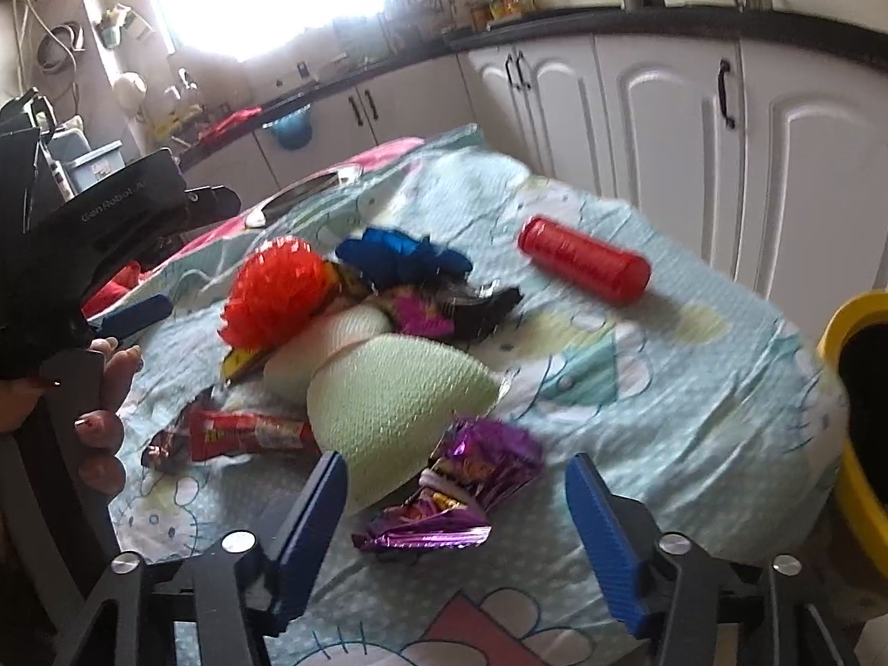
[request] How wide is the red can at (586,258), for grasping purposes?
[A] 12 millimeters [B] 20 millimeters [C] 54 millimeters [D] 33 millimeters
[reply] [D]
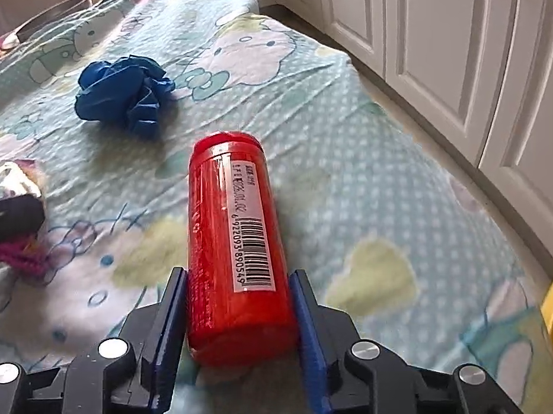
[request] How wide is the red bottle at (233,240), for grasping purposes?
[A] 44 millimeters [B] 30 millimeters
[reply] [B]
